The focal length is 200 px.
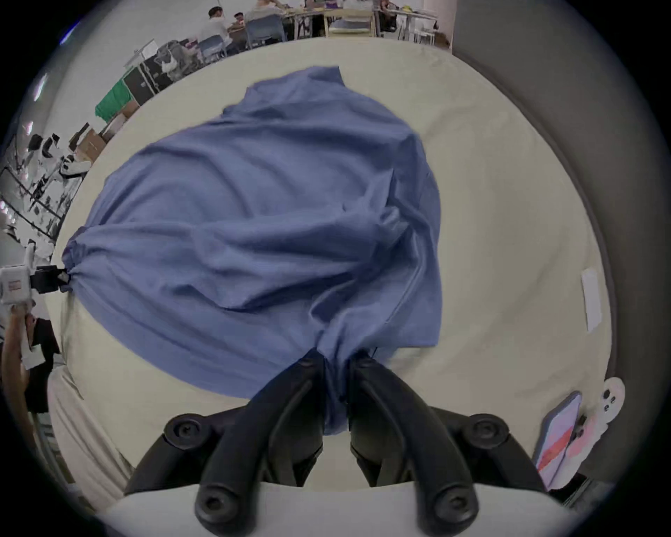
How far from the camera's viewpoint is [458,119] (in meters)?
0.19

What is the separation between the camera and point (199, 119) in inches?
9.74

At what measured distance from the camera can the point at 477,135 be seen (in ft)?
0.58

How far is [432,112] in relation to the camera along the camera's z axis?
193 mm
